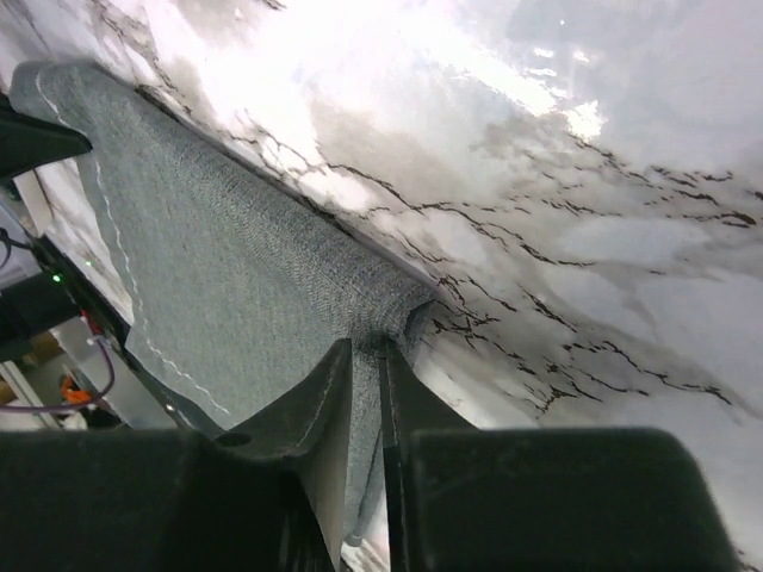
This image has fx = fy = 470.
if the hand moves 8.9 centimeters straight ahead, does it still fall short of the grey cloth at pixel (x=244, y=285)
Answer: no
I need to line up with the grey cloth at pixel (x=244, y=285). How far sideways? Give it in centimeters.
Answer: left 6.0 centimeters
